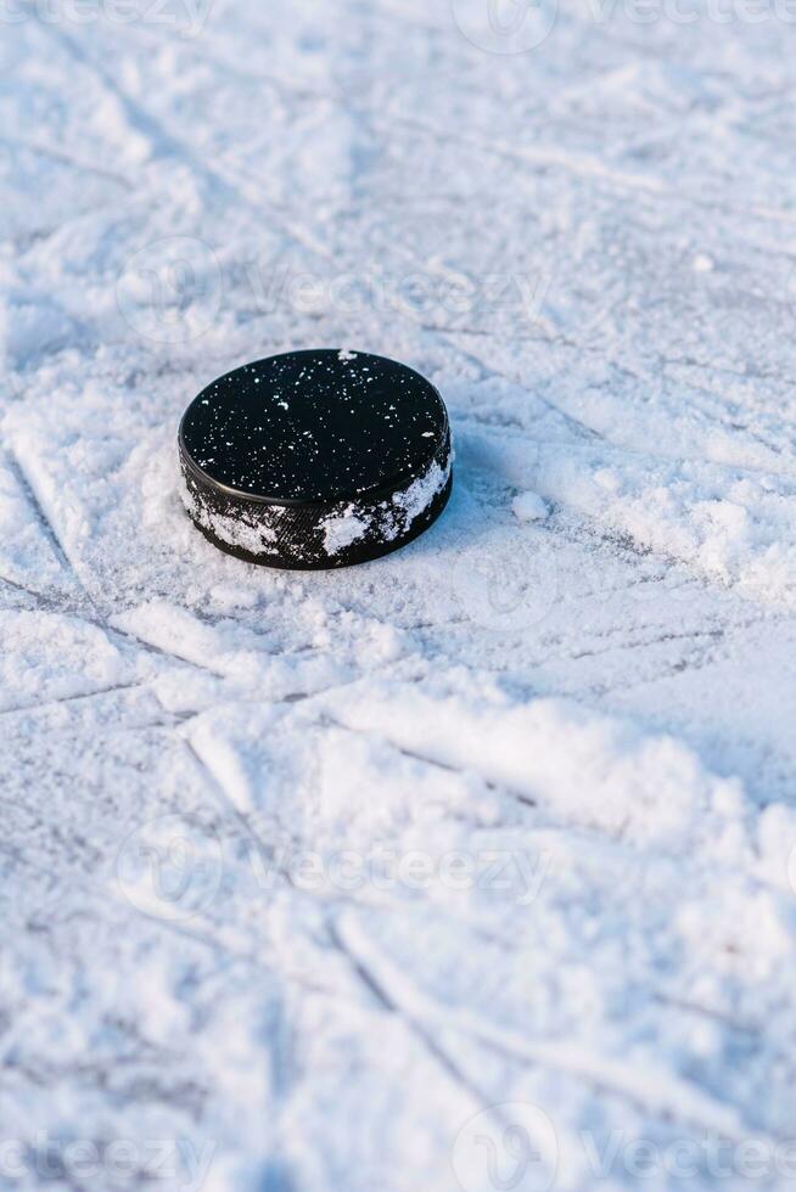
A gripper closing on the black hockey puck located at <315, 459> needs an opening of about 3.0 in.
